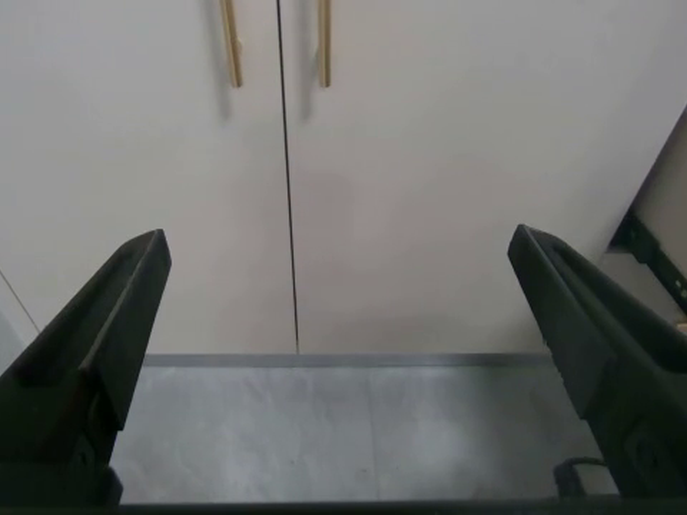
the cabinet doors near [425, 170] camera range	0.511 meters
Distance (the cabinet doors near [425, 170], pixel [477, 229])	0.114 meters
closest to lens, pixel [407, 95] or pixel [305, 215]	pixel [407, 95]
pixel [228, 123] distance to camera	0.452 meters
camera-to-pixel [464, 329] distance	0.724 meters
